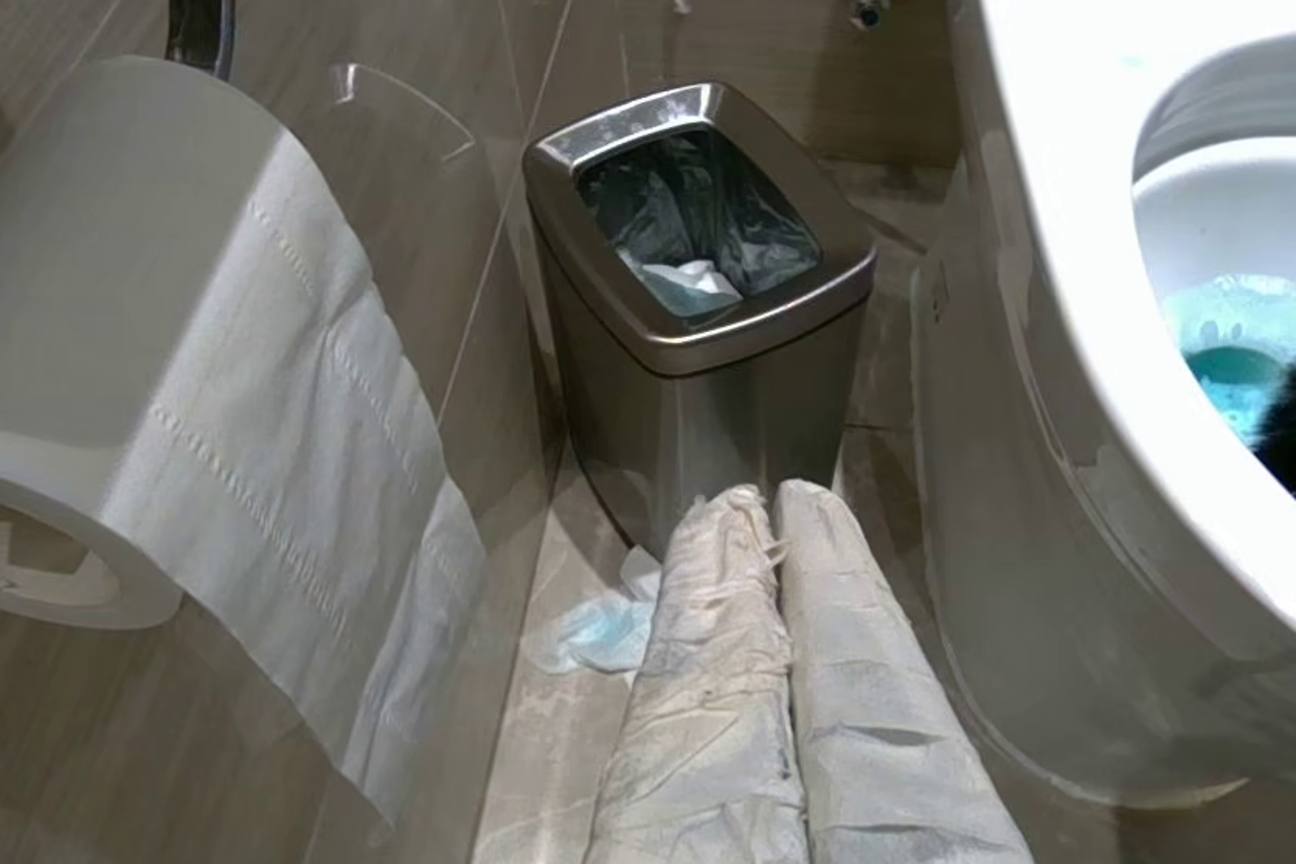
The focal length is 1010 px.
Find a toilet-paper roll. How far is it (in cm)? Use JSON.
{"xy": [134, 368], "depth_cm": 18.4}
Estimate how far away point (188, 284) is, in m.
0.20
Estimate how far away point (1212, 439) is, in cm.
40.6
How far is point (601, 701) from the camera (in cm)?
81.2
